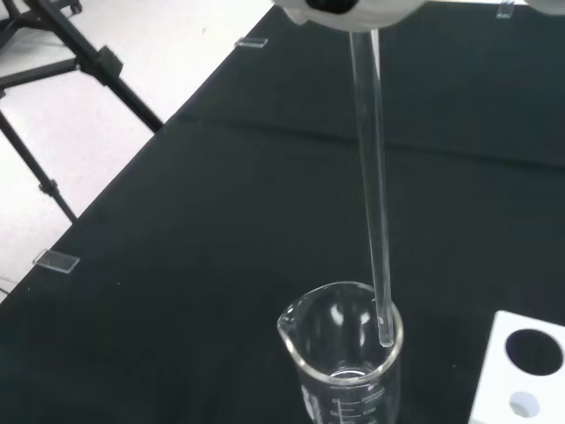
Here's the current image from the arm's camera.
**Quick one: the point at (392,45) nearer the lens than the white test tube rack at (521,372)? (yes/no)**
No.

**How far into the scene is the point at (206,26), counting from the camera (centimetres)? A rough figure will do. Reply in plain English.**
The point at (206,26) has a depth from the camera of 261 cm.

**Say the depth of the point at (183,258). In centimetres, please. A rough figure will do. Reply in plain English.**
In this image, the depth of the point at (183,258) is roughly 51 cm.

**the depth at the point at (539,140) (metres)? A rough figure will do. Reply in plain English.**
The range from the camera to the point at (539,140) is 0.55 m.

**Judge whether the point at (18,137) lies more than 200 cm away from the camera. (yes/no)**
No.

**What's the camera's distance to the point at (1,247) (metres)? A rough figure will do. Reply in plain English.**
The camera sees the point at (1,247) at a depth of 1.70 m.

